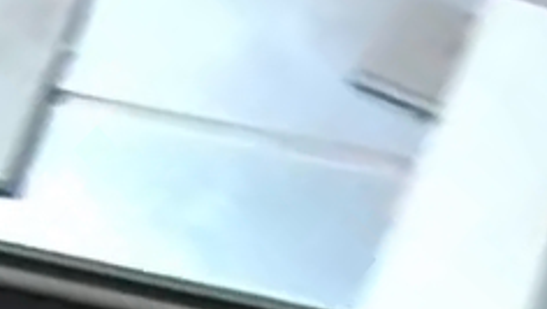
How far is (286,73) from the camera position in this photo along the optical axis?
0.886m

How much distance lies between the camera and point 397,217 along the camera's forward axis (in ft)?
2.696

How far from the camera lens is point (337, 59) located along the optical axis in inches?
34.90

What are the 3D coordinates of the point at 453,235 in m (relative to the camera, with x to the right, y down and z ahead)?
(0.113, 0.051, 0.807)

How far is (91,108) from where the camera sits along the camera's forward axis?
0.874 m

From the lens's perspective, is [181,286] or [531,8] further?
[531,8]

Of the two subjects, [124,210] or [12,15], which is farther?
[12,15]

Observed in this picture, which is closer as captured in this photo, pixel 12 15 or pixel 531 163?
pixel 531 163

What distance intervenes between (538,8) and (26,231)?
1.275 feet

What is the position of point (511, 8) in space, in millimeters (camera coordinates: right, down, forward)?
(169, -104, 917)

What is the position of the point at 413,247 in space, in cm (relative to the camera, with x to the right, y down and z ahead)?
(8.8, 5.8, 80.3)

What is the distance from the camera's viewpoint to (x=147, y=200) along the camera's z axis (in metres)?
0.831

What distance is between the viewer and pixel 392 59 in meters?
0.891

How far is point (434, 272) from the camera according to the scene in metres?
0.789

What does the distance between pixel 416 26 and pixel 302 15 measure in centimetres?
8.1

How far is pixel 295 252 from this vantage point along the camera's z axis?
793 mm

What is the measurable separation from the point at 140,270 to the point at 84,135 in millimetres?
111

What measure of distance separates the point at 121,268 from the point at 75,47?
0.188 m

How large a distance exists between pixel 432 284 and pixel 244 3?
265mm

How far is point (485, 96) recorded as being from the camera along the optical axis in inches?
34.41

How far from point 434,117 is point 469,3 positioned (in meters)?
0.106
